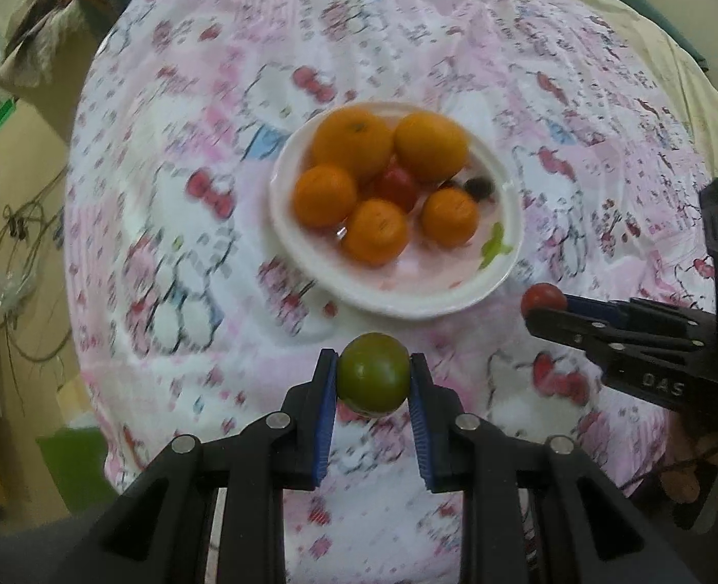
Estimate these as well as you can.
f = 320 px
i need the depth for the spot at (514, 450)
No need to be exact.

7 centimetres.

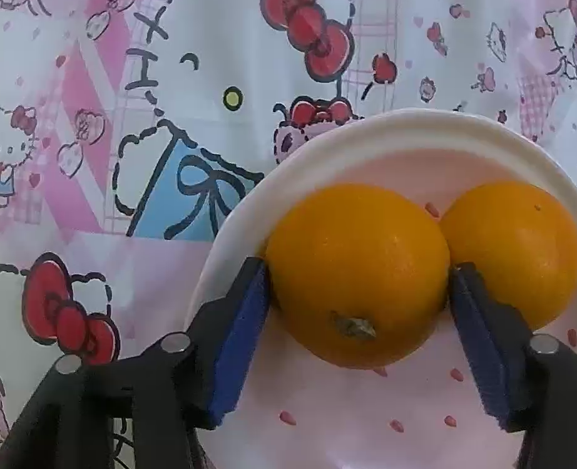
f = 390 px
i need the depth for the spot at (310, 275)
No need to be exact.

11 centimetres.

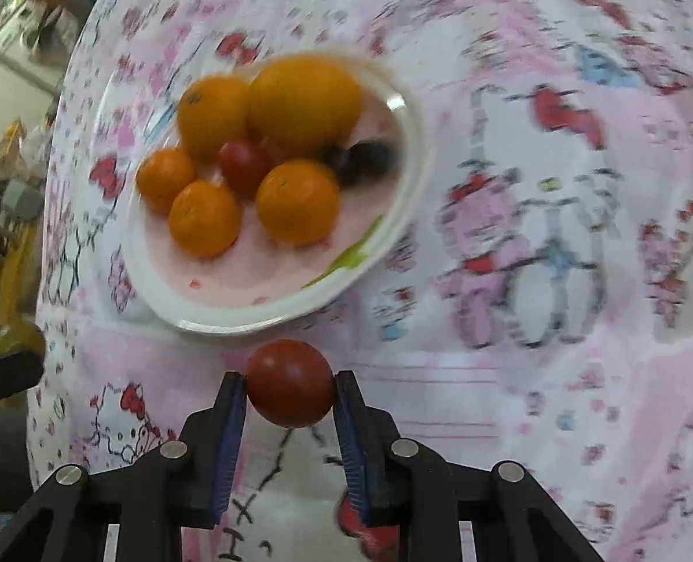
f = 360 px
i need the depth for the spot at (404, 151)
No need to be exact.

17 centimetres.

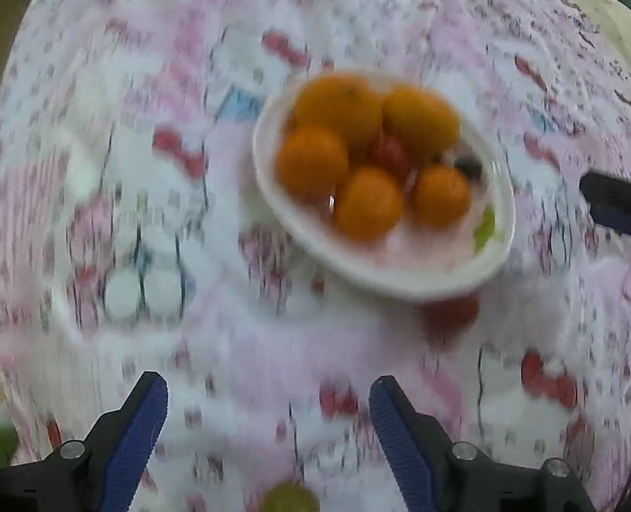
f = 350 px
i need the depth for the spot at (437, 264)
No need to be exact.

23 centimetres.

